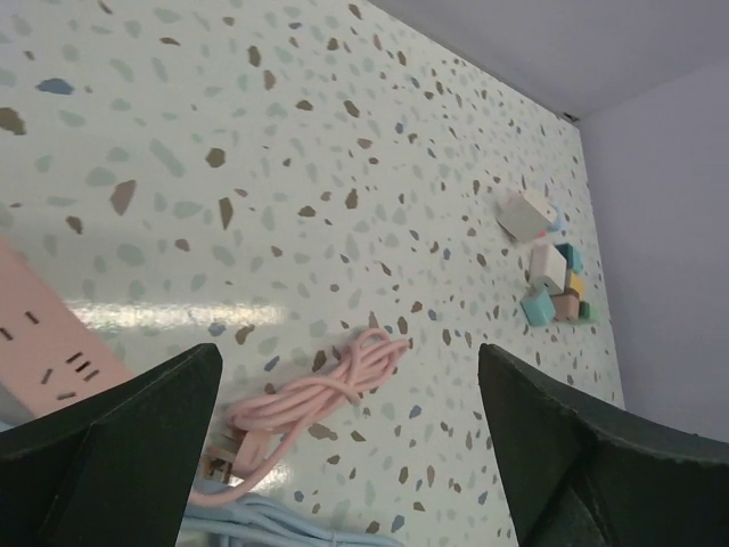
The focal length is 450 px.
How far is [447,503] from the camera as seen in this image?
46.0cm

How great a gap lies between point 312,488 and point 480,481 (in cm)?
23.0

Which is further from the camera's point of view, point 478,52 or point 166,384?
point 478,52

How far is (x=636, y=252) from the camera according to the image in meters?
0.834

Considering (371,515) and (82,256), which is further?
(371,515)

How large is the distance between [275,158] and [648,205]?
2.430ft

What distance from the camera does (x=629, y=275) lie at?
840 mm

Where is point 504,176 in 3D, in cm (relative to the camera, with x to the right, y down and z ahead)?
(19.6, -15.0, 65.6)

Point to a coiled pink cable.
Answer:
[309,392]

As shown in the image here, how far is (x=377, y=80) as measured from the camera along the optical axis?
1.651 feet

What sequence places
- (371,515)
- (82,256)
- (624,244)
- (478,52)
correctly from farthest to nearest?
1. (624,244)
2. (478,52)
3. (371,515)
4. (82,256)

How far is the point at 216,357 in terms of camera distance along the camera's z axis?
0.479 feet

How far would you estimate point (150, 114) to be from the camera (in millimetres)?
325

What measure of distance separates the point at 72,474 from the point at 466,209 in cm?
54.6

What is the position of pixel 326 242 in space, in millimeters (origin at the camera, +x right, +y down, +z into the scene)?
(-42, -33, 414)

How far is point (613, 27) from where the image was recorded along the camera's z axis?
0.648 metres

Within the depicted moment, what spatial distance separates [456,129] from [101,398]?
57.1cm

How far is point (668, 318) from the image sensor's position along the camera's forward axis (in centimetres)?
79.3
